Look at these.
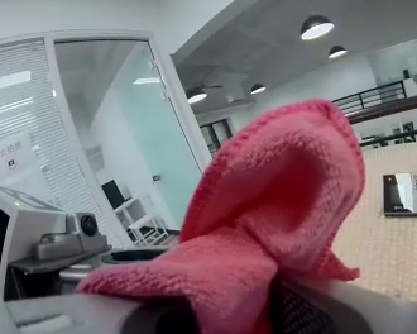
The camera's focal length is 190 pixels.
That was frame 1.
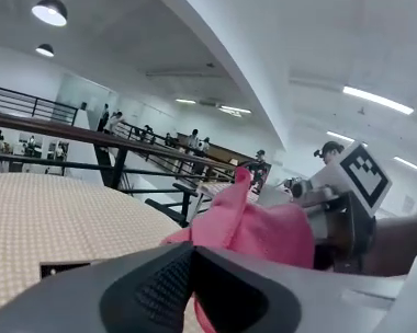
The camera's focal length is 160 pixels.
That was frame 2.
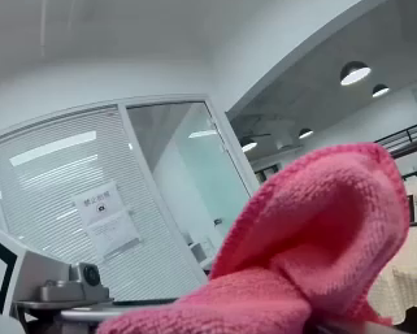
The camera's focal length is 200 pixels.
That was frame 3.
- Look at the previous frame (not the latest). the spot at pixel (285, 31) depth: 2589 mm
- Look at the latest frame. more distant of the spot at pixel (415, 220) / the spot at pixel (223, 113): the spot at pixel (223, 113)
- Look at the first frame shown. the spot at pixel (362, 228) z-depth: 494 mm
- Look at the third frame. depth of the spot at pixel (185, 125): 2580 mm
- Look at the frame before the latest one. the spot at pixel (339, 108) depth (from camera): 4235 mm
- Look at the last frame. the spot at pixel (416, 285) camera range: 303 mm
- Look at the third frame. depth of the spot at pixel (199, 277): 1729 mm
